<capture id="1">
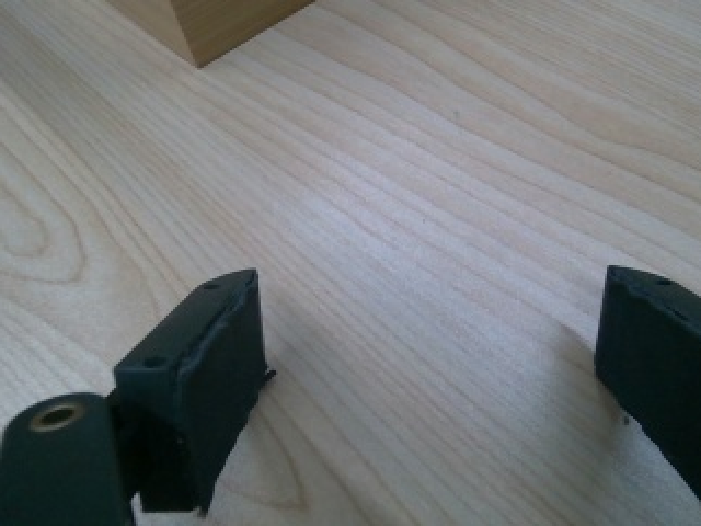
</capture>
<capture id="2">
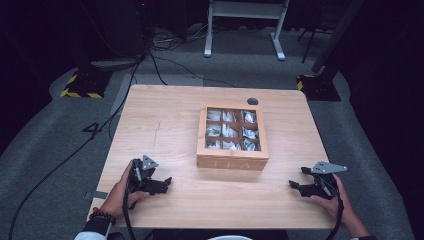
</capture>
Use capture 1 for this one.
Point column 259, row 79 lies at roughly 0.152 metres from the camera.
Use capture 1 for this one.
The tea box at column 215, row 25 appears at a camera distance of 0.151 metres.
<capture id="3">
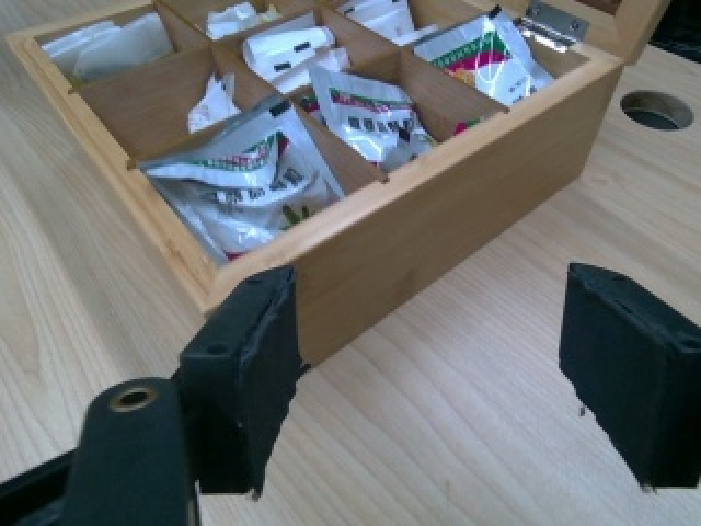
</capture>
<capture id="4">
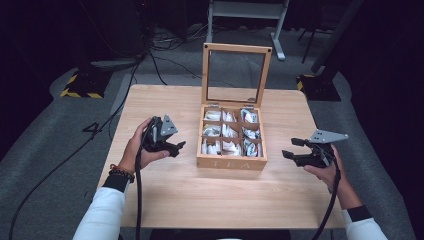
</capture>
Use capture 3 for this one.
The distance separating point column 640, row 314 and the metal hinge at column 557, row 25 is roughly 0.229 metres.
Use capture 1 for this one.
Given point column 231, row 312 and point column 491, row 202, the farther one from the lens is point column 491, row 202.
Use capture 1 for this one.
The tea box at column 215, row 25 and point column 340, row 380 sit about 0.117 metres from each other.
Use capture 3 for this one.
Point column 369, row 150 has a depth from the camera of 0.206 metres.
